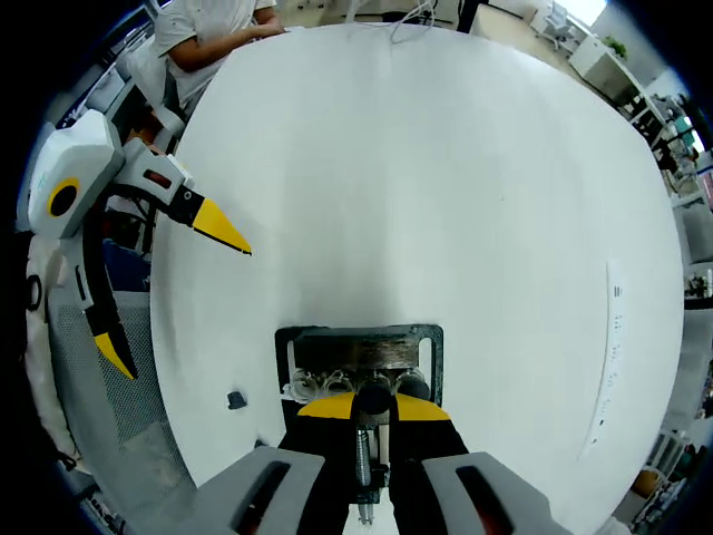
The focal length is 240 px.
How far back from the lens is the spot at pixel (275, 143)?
0.205 m.
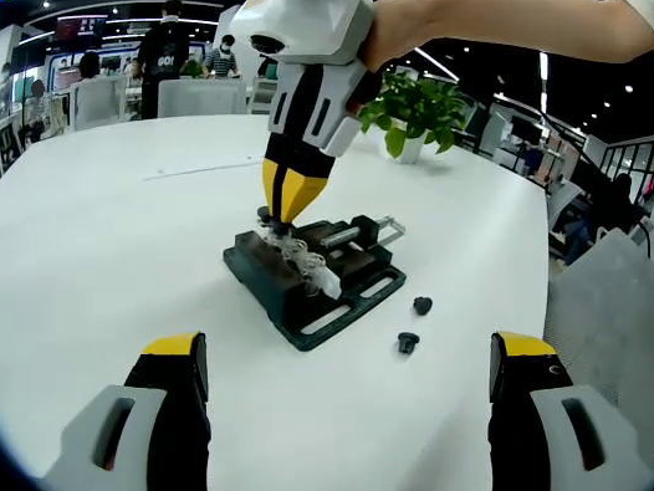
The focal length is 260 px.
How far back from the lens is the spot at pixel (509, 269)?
0.355 m.
